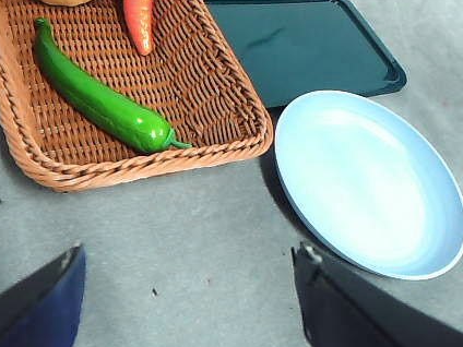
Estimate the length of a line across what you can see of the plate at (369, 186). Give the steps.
True span ≈ 19.3 cm
Opposite edges: (288, 105), (451, 268)
Span in the image = sqrt((451 - 288)^2 + (268 - 105)^2) = 231 px
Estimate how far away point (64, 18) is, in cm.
43.7
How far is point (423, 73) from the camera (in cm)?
61.2
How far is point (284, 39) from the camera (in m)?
0.547
